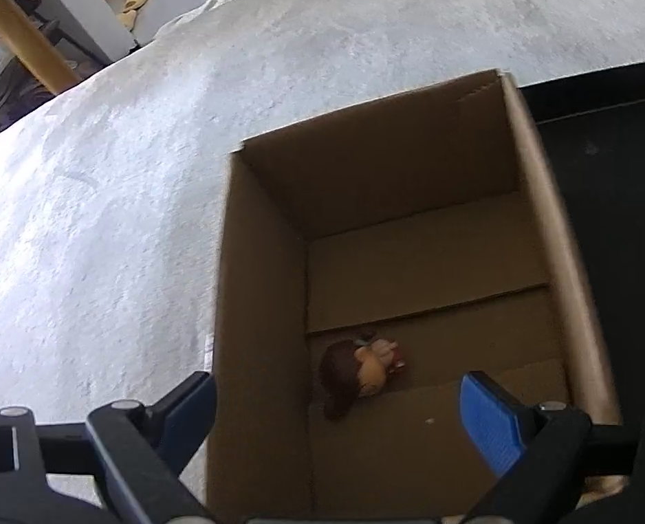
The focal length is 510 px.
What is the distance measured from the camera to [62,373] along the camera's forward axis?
1.266 feet

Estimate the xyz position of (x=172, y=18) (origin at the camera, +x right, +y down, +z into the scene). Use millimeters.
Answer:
(-599, -961, 1812)

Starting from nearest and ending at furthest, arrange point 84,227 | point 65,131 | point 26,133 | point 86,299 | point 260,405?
1. point 260,405
2. point 86,299
3. point 84,227
4. point 65,131
5. point 26,133

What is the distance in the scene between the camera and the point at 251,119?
46.2 centimetres

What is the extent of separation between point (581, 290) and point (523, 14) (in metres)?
0.34

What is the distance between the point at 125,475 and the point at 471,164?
24.4cm

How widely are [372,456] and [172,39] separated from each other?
24.50 inches

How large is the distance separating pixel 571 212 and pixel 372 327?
0.14 m

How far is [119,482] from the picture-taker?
0.07 m

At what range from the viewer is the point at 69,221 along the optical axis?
1.683 feet

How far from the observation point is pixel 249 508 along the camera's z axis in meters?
0.19

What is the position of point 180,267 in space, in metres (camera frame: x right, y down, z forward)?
(-0.109, 0.004, 0.385)

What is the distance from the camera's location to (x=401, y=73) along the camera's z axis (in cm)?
41.4

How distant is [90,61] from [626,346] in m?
1.79

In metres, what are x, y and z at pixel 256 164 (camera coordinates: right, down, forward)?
(-0.036, -0.053, 0.274)

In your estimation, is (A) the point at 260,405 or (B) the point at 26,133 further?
(B) the point at 26,133

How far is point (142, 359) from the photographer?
35.2 cm

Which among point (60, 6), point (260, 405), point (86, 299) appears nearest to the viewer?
point (260, 405)

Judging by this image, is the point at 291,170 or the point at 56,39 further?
the point at 56,39

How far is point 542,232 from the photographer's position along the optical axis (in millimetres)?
232

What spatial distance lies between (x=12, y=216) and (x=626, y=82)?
695mm

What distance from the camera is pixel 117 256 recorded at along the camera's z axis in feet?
1.42

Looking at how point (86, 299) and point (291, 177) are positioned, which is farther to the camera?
point (86, 299)
